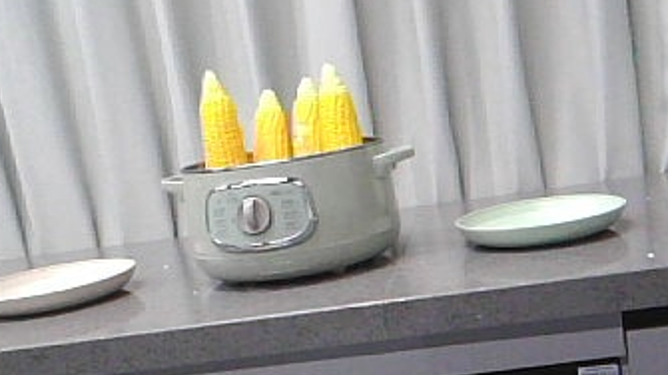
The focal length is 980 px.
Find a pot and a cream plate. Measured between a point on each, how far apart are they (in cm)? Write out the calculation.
Pot: pixel (308, 214), depth ≈ 105.4 cm
Cream plate: pixel (587, 210), depth ≈ 118.2 cm
Gap in the image plane ≈ 32.1 cm
Depth gap = 118.2 - 105.4 = 12.8 cm
Distance = √(gap in the image plane² + depth gap²) = √(32.1² + 12.8²) = 34.6 cm
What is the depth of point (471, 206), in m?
1.483
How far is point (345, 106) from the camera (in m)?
1.170
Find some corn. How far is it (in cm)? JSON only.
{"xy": [220, 114], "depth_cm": 116.1}
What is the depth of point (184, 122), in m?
1.551
